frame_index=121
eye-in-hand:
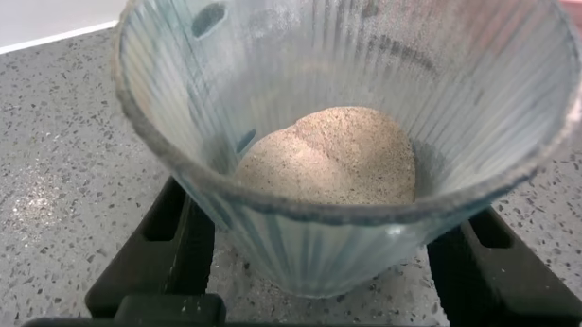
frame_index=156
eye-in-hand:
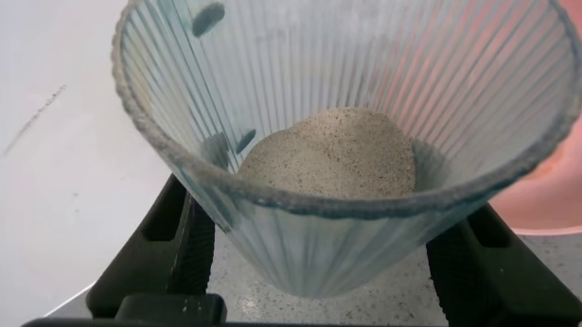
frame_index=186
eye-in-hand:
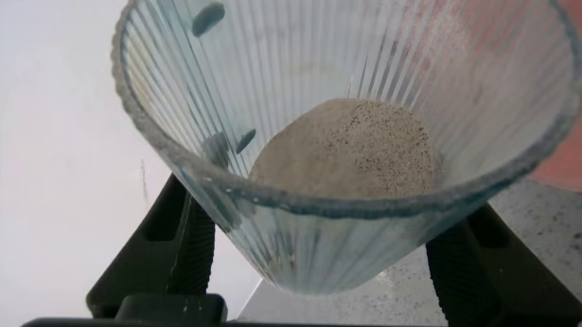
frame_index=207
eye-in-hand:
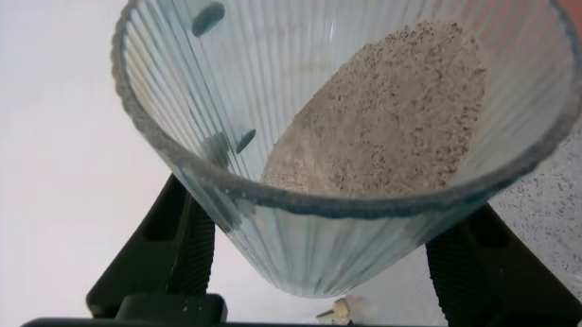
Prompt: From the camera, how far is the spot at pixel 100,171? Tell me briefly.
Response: Somewhere near 17.3 in.

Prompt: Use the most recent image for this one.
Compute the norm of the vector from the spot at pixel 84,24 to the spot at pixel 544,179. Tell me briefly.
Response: Approximately 18.8 in.

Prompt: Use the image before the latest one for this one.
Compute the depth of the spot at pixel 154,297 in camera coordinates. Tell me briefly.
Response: Depth: 2.4 in.

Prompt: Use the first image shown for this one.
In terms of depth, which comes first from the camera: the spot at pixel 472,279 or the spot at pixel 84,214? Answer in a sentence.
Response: That's the spot at pixel 472,279.

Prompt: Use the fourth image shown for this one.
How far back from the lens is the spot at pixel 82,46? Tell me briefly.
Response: Approximately 14.4 in.

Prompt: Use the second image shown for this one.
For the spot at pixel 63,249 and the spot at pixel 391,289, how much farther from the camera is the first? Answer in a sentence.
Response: The gap is 6.5 in.

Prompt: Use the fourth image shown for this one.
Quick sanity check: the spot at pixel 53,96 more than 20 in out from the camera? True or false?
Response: False.

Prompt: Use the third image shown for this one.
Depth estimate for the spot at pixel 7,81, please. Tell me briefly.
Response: Around 10.1 in.

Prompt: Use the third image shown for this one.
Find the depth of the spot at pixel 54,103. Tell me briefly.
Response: Estimated at 10.8 in.

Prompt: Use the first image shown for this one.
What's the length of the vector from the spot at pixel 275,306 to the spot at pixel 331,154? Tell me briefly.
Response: Straight line: 2.8 in.

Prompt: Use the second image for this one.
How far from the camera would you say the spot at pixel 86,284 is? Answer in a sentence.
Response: The depth is 20.6 in.

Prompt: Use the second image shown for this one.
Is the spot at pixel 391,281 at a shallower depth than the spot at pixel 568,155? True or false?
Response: False.

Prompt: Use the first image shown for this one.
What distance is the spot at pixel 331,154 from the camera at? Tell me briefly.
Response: Roughly 5.6 in.

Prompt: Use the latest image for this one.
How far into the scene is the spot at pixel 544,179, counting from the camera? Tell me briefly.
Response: Looks like 8.1 in.

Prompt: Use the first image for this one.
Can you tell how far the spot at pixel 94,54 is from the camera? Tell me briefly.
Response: Maybe 8.4 in.

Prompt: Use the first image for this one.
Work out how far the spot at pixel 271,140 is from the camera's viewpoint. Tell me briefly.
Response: Estimated at 6.0 in.

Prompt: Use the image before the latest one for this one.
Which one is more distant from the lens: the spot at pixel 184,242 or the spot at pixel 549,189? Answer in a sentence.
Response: The spot at pixel 549,189 is farther.

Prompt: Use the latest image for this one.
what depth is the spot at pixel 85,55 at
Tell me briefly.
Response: Estimated at 14.6 in.

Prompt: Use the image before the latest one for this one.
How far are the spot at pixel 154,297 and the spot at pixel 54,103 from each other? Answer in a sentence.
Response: They're about 11.6 in apart.

